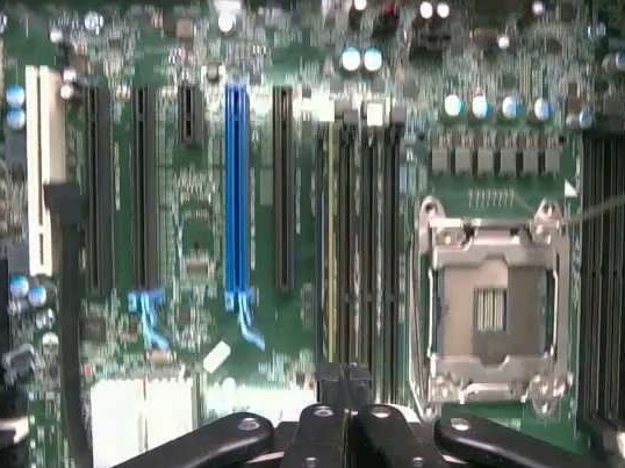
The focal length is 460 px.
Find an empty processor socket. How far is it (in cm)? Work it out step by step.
Position in the image: (489, 302)
Endpoints: (490, 400), (495, 219)
Size in pixels = sqrt((495 - 490)**2 + (400 - 219)**2) = 181 px
Physical size ~ 8.4 cm
Depth = focal length * physical size / size in pixels = 460 * 8.4 / 181 = 21.3 cm
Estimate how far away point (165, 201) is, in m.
0.206
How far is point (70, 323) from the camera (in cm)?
19.9
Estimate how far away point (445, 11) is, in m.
0.197
